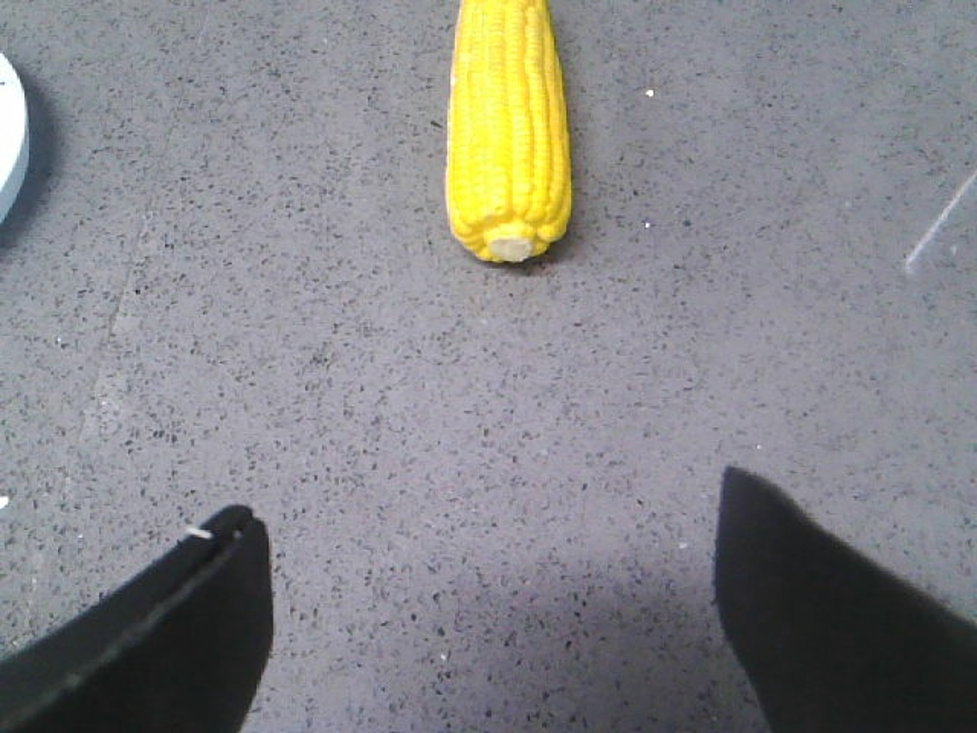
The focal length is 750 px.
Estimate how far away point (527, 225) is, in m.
0.295
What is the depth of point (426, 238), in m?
0.330
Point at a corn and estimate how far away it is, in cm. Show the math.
Position in the image: (507, 179)
Endpoints: (449, 131), (567, 131)
Apparent span = 567 - 449 = 118 px
Physical span: about 4.9 cm
Distance from the camera = focal length * physical span / apparent span = 750 * 4.9 / 118 = 31.1 cm
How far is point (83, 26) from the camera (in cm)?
39.1
